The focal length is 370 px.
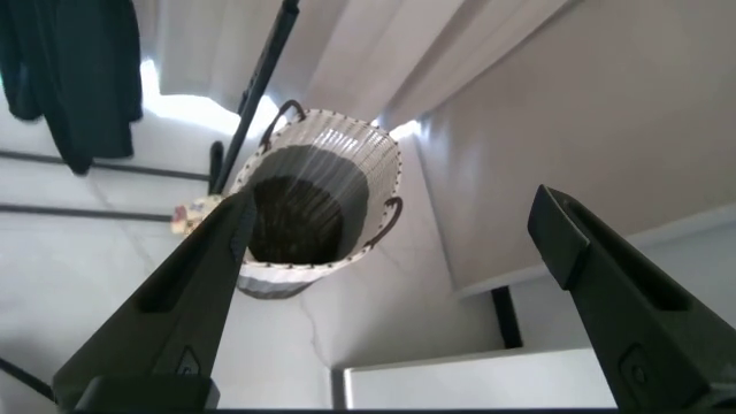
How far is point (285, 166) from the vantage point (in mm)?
1082

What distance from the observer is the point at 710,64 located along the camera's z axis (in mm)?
951

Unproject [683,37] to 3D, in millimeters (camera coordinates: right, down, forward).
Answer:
(858, -455, 998)

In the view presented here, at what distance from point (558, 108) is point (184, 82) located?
4.028 ft

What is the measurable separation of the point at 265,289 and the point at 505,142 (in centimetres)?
102.1

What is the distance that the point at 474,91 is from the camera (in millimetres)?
1544

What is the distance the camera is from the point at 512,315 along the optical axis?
1.492 metres

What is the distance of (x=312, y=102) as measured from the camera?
1330mm

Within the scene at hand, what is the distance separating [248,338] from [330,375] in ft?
0.894

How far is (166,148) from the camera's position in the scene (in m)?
1.112

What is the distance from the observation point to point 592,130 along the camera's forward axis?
116.8cm

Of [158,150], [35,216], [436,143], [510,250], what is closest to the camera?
[35,216]

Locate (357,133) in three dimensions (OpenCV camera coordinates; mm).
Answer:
(-26, -194, 1010)

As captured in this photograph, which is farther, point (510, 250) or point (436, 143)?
point (436, 143)

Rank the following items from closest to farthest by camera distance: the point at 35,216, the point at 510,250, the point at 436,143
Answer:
the point at 35,216, the point at 510,250, the point at 436,143

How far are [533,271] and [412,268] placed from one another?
0.430 meters

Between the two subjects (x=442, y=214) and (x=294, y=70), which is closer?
(x=294, y=70)

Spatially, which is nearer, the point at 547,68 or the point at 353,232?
the point at 353,232

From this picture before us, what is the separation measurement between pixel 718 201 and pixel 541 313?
0.655 metres

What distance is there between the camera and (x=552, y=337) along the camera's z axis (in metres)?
1.330

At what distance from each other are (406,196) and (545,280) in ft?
2.032

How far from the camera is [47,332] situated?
827mm

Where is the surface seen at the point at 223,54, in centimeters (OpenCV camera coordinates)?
(-42.8, -45.1, 110.5)
